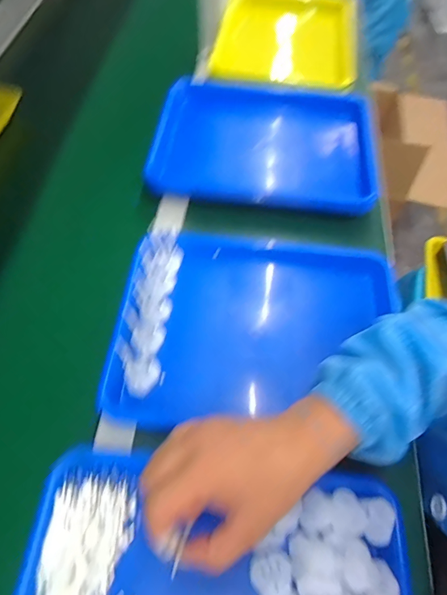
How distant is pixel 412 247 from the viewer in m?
1.542

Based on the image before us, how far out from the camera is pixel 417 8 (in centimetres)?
204.5

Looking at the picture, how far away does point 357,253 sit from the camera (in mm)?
506

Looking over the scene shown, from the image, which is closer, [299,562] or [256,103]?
[299,562]

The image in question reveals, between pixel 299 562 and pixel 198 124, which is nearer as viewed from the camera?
pixel 299 562

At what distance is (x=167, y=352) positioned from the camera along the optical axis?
0.463 m

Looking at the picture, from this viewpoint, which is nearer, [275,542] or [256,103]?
[275,542]

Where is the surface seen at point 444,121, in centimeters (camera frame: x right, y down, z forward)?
(77.2, -61.5, 134.9)

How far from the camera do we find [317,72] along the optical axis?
831mm

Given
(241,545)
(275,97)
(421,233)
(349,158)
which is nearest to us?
(241,545)

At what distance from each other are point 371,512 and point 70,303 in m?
0.642

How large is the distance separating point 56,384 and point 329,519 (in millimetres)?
553

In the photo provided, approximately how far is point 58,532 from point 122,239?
590 millimetres

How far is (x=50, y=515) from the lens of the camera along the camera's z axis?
1.147ft

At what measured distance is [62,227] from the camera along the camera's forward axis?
774 mm

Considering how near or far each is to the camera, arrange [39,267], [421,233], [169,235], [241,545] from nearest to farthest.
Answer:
[241,545] < [169,235] < [39,267] < [421,233]

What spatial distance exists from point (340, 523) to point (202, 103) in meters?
0.618

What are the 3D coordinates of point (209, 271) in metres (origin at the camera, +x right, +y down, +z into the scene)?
(-0.018, -0.035, 0.506)

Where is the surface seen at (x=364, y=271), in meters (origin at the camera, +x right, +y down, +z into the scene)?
(0.183, -0.034, 0.502)

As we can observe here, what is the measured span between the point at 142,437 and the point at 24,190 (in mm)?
553

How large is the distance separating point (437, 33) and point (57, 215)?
2391mm

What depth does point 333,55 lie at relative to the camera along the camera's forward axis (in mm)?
788

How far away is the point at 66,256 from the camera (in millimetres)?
779
